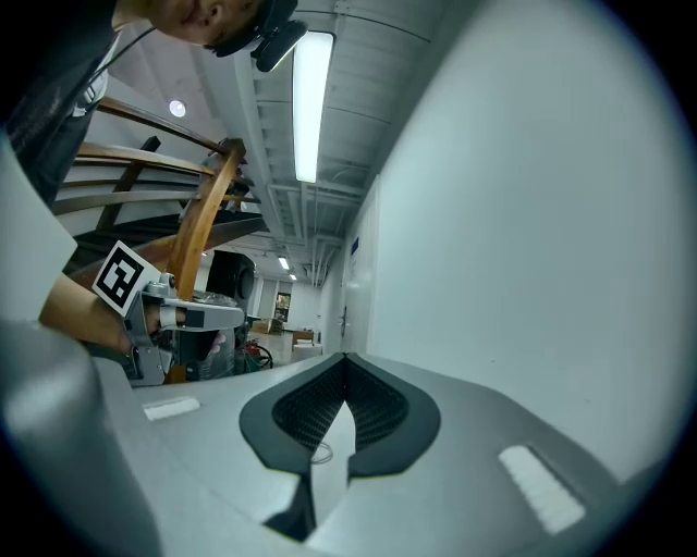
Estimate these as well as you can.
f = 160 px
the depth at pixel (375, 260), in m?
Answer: 0.982 m
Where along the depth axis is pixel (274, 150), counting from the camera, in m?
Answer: 1.320 m
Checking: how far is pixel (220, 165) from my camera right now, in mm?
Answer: 858 mm
